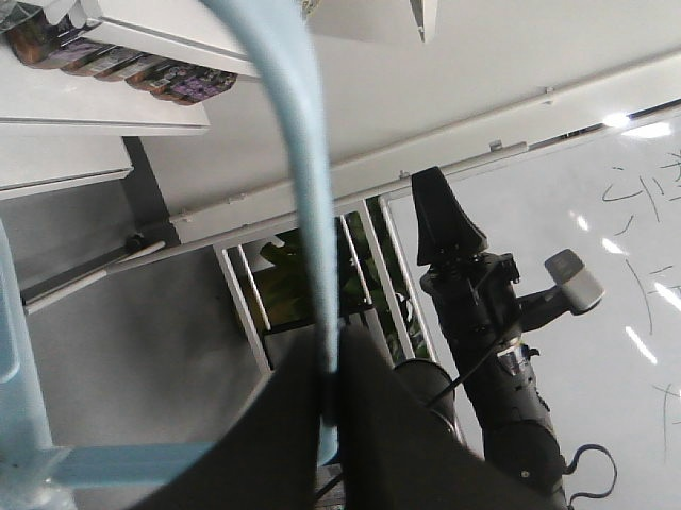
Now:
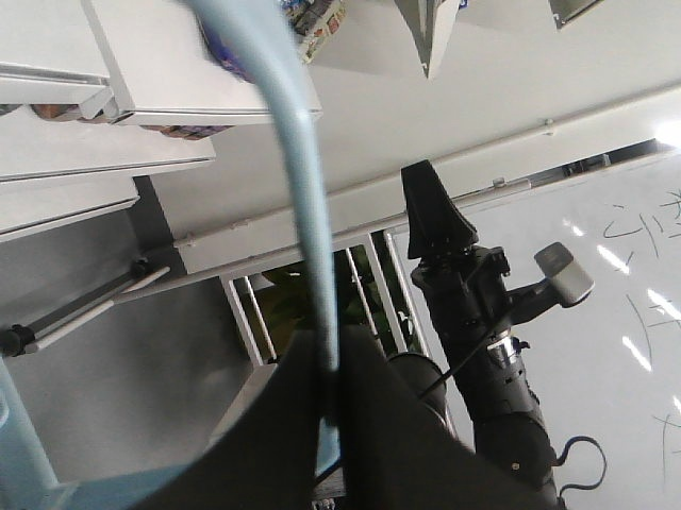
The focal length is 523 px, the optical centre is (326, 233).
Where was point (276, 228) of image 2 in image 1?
[272, 202]
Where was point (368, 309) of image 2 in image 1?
[367, 289]
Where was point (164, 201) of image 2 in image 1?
[159, 175]
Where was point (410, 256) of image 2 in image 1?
moved
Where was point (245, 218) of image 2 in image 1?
[241, 192]
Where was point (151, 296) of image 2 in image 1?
[146, 271]
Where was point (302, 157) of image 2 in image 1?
moved
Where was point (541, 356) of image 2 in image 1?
hidden
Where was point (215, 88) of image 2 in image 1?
[196, 23]
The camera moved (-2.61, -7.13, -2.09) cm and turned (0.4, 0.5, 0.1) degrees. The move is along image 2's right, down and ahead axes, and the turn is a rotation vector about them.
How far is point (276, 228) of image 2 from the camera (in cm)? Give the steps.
Match in image 1: (272, 202)
Lens distortion: small
Without the rotation = (272, 202) rotated by (-0.4, -0.5, -0.1) degrees = (267, 206)
Shift in y = 206 - 228 = -22 px
Pixels from centre = 206 - 233 = -27 px
Depth = (focal length × move down - pixels from centre × move ahead) / shift = (523 × (-7.13) - (-27) × (-2.09)) / (-22) = (-3728.99 - 56.43) / (-22) = -3785.42 / (-22) = 172.1 cm
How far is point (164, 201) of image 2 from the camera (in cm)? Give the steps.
Match in image 1: (159, 175)
Lens distortion: small
Without the rotation = (159, 175) rotated by (-0.4, -0.5, -0.1) degrees = (154, 179)
Shift in y = 179 - 201 = -22 px
Pixels from centre = 179 - 233 = -54 px
Depth = (focal length × move down - pixels from centre × move ahead) / shift = (523 × (-7.13) - (-54) × (-2.09)) / (-22) = (-3728.99 - 112.86) / (-22) = -3841.85 / (-22) = 174.6 cm
